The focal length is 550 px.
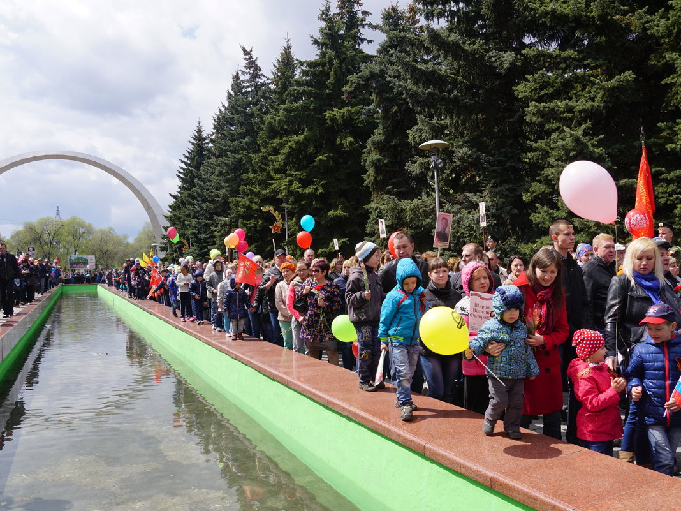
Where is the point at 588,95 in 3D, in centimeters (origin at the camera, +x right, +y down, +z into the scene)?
(680, -438, 1492)

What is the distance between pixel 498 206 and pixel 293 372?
530 inches

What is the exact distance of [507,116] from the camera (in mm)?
19574

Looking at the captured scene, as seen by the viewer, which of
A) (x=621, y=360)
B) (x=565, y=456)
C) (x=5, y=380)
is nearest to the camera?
(x=565, y=456)

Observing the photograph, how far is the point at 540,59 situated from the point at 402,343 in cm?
1459

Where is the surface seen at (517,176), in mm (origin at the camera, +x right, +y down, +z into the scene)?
(6213, -2777, 19181)

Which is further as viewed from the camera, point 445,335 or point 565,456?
point 445,335

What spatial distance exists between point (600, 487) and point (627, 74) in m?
14.4

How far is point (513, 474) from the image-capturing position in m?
3.26

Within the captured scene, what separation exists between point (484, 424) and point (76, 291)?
57975 mm

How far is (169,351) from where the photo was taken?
14.2 meters

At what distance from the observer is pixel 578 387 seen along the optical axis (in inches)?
164

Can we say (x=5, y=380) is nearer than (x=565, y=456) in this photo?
No

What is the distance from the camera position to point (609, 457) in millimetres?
3566

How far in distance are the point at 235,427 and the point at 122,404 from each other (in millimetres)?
2363

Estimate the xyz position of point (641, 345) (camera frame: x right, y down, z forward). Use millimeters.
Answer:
(2167, 648, 3925)

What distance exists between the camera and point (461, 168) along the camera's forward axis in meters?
20.2

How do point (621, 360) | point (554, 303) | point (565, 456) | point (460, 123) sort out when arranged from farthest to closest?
point (460, 123)
point (621, 360)
point (554, 303)
point (565, 456)

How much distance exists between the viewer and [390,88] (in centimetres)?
2544

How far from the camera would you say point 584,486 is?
309 centimetres

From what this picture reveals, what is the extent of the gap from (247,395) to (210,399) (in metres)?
1.07

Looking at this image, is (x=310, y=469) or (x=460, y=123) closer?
(x=310, y=469)

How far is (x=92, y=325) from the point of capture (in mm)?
20867
